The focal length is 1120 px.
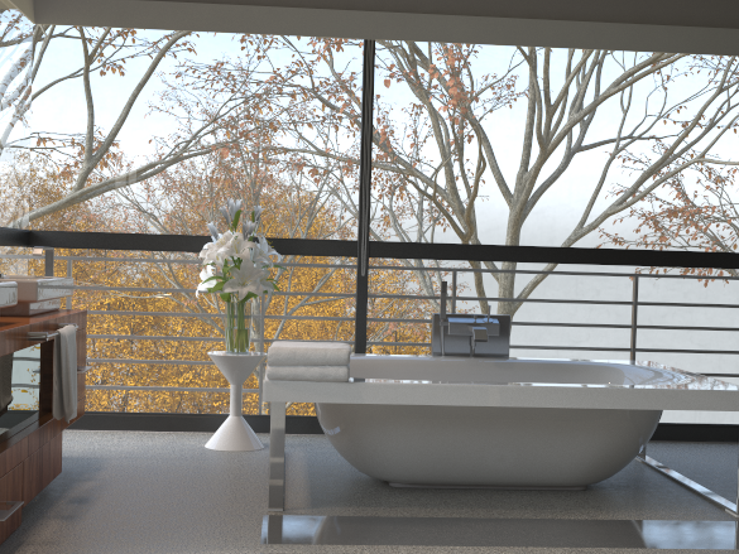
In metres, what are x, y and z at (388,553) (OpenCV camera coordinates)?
(0.06, 0.92, 3.70)

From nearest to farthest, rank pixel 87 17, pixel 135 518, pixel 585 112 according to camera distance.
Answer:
1. pixel 135 518
2. pixel 87 17
3. pixel 585 112

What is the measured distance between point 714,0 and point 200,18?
2.85 meters

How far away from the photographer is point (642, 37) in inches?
246

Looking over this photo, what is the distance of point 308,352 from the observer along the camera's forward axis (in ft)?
14.0

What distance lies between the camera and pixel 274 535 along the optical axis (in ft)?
12.8

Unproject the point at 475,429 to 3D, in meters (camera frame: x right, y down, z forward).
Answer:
(0.43, 0.63, 4.57)

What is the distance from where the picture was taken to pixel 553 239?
7944 mm

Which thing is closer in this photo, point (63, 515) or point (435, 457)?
point (63, 515)

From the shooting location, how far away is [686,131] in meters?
19.1

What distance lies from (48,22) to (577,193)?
12.6ft

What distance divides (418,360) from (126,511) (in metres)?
1.79

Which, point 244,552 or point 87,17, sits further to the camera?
point 87,17

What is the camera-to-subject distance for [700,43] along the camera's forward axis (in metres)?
6.27

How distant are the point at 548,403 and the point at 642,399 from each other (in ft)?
1.22

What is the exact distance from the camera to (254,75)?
8164 mm

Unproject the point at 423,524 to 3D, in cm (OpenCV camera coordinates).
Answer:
(20, 92, 413)

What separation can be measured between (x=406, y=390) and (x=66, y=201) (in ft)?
49.3

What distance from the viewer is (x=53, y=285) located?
4677 millimetres

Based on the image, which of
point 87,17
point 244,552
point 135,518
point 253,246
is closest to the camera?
point 244,552

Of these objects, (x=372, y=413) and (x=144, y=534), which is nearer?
(x=144, y=534)

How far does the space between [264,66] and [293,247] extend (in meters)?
2.49

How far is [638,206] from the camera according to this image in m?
8.08
